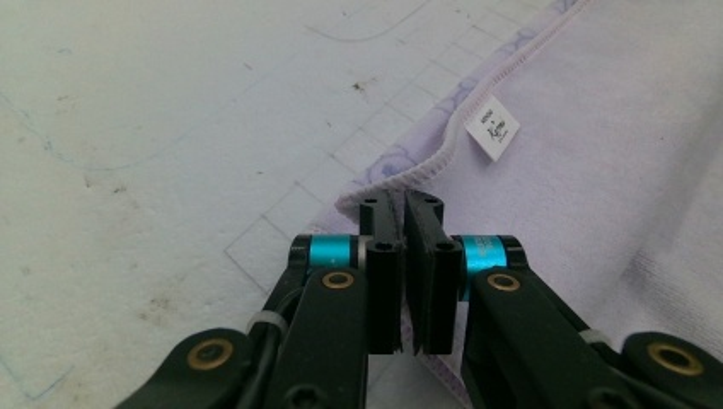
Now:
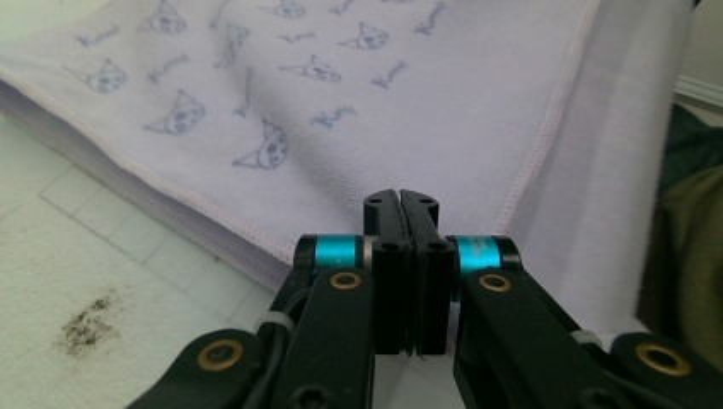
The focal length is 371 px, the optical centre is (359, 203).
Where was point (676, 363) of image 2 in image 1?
on the gripper
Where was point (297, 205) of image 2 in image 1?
hidden
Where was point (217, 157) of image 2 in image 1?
hidden
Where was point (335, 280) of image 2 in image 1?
on the gripper
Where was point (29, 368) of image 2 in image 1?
out of view
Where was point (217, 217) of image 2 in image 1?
hidden
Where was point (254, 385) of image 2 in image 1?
on the gripper
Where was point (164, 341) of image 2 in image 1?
out of view
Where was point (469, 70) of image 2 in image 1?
out of view
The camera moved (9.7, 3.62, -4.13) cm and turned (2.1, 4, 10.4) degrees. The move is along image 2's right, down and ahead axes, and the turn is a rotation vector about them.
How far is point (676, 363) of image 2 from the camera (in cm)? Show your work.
Same point in image 1: it moves with the camera, so can't triangulate
Estimated depth ≈ 5.5 cm
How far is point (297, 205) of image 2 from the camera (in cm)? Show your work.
Same point in image 1: hidden, so can't triangulate
Estimated depth ≈ 16.0 cm
